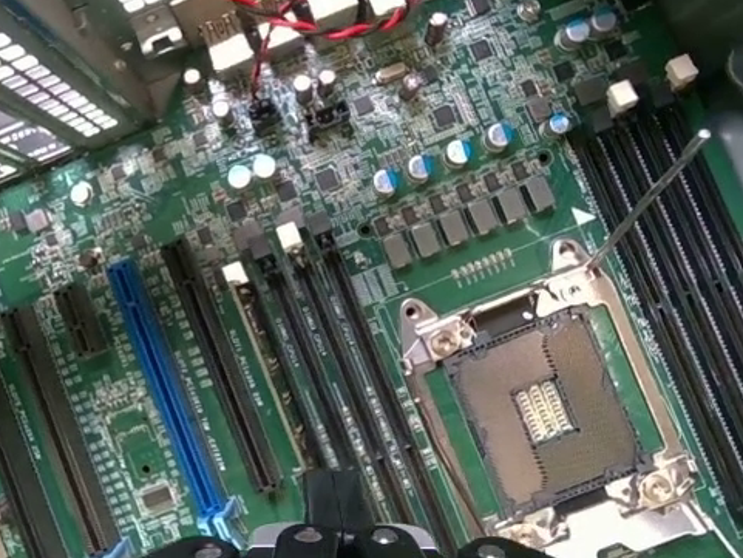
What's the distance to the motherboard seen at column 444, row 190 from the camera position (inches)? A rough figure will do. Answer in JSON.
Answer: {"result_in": 8}
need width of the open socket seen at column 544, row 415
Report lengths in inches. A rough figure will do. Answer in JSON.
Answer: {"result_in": 2}
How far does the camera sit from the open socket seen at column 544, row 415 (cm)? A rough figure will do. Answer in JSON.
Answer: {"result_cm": 21}
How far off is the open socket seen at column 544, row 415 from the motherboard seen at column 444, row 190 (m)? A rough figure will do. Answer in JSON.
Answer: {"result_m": 0.08}
